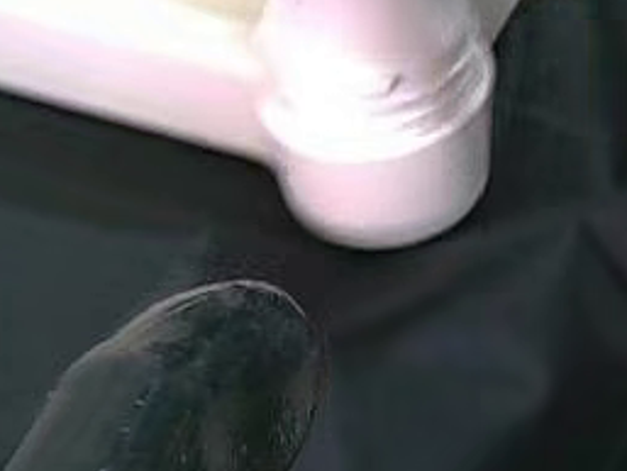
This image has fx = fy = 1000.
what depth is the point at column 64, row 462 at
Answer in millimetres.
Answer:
68 millimetres.
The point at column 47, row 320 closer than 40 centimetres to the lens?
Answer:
Yep.
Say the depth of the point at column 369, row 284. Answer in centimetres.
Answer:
22.8 centimetres.
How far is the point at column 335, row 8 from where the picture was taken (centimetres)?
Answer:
19.3 centimetres.
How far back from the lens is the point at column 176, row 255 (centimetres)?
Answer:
23.4 centimetres.
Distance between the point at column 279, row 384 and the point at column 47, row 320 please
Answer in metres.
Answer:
0.139 metres.
